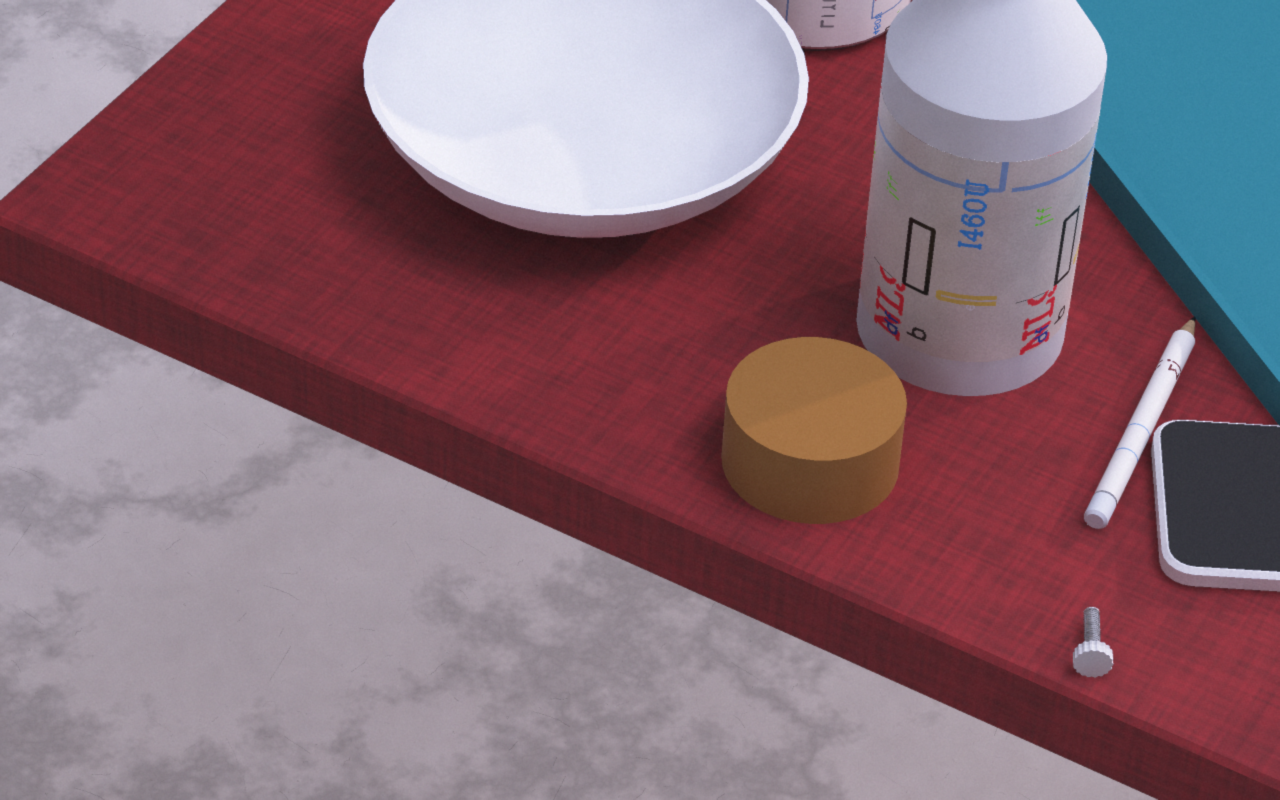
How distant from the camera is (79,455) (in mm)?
2120

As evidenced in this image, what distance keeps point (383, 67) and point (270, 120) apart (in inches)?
1.98

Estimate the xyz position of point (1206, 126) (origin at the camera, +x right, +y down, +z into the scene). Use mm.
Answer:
(199, -96, 1354)

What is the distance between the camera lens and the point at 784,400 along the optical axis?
120.6 cm

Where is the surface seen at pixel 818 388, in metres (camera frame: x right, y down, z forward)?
(0.056, -0.004, 1.211)

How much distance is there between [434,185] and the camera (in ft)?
4.191

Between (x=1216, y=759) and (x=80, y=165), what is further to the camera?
(x=80, y=165)

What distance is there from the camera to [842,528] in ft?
3.953

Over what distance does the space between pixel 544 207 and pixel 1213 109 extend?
0.260 m

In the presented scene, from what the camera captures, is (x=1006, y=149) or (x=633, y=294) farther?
(x=633, y=294)

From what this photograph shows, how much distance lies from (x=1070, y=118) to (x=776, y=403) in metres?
0.127

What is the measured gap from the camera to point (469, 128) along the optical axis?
1.335 meters

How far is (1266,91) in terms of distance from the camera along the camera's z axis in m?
1.370

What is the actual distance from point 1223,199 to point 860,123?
12.9cm

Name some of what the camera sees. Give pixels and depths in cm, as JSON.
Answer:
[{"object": "bolt", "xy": [1092, 648], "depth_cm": 115.5}, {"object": "pen", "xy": [1140, 427], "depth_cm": 123.3}]

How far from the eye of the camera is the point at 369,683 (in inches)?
78.94

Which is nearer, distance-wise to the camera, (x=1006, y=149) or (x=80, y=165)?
(x=1006, y=149)

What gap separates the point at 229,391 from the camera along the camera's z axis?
7.094ft
